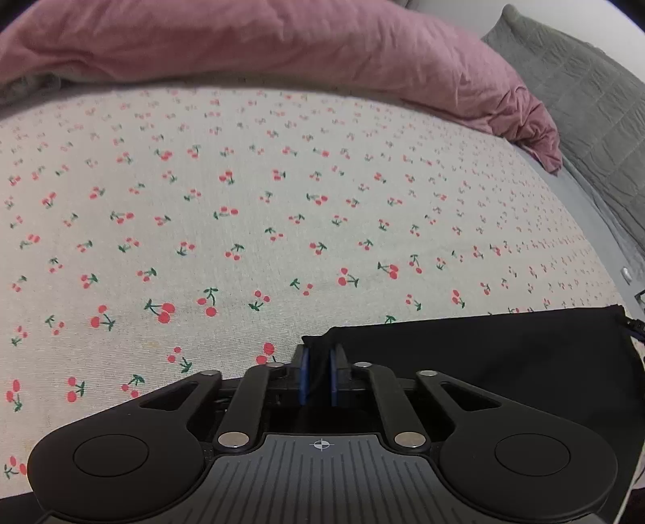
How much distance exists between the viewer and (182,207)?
0.634ft

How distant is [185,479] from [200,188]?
0.676ft

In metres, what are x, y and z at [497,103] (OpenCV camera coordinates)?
(0.439, -0.422, 0.557)

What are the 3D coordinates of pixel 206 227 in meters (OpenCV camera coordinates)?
(-0.077, -0.032, 0.190)

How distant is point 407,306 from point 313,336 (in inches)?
3.13

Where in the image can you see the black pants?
(484, 355)

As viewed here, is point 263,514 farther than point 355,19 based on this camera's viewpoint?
No

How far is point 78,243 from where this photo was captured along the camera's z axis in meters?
0.149

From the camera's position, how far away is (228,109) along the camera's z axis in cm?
28.5

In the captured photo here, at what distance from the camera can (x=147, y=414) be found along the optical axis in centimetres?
6.1

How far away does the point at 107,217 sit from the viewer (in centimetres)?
16.7

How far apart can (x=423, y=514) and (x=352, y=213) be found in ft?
0.742

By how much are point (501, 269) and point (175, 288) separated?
0.975 feet

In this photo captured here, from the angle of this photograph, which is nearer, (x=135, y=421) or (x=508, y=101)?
(x=135, y=421)

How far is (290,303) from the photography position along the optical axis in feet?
0.586

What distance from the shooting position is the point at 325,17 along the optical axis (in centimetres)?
30.4

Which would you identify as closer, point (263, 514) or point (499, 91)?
point (263, 514)

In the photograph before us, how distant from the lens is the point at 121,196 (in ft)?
0.591
